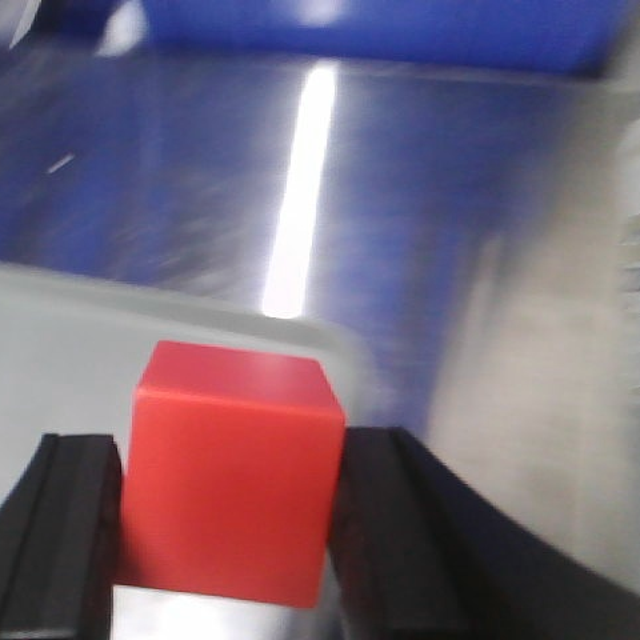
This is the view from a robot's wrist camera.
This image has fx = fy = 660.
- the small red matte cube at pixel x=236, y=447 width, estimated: 3 centimeters
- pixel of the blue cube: No blue cube in view
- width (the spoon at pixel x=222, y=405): Not visible
